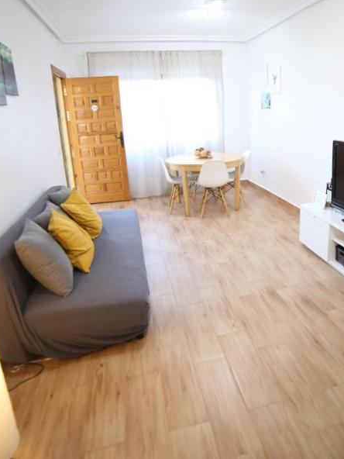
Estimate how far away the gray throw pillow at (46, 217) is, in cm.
233.6
